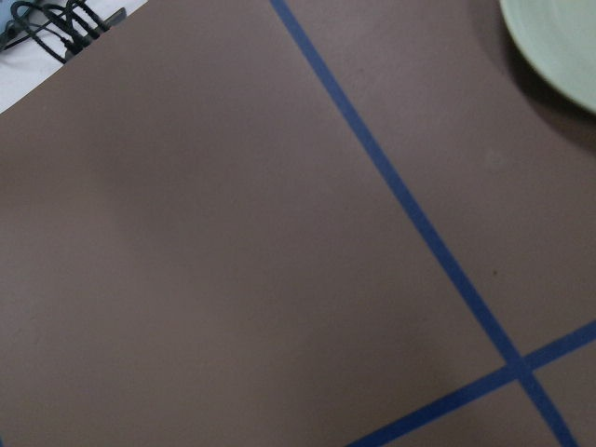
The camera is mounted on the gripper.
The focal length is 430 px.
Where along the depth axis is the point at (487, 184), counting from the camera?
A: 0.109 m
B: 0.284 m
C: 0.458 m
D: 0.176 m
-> B
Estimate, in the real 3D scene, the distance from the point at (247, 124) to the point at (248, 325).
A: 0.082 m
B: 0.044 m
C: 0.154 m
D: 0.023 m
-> C
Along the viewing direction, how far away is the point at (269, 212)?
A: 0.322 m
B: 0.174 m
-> A
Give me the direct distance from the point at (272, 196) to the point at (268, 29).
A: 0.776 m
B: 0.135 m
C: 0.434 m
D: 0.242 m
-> B
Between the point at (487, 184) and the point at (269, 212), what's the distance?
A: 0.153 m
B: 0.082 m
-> A
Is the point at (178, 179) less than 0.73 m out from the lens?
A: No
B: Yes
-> B
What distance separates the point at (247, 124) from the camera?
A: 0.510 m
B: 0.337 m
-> B
